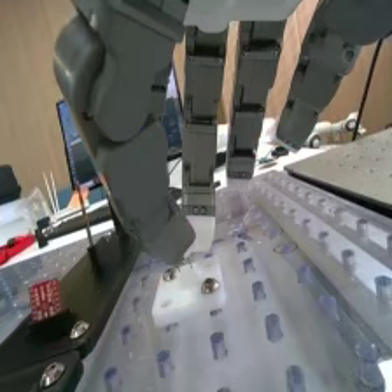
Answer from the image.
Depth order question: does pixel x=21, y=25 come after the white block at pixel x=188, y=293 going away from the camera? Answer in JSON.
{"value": true}
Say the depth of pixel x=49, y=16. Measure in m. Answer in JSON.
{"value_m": 2.511}
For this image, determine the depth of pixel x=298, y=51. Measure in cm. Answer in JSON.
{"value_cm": 236.9}
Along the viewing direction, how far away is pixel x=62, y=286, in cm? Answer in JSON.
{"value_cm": 19.6}
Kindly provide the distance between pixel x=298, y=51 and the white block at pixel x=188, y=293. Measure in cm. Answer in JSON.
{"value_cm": 269.5}
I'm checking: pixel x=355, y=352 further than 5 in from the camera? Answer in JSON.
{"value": false}
